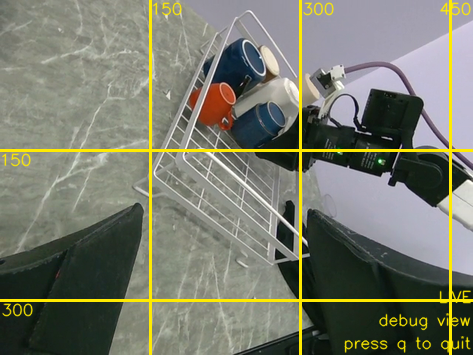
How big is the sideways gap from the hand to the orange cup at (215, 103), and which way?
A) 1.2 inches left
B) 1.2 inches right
A)
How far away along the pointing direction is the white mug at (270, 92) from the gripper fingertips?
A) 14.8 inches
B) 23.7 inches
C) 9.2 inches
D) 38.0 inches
A)
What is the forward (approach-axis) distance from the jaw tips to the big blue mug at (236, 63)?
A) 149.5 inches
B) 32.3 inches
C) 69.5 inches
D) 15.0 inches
D)
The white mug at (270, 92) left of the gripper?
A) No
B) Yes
A)
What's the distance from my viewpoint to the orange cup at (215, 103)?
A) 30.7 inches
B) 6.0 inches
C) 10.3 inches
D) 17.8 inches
D)
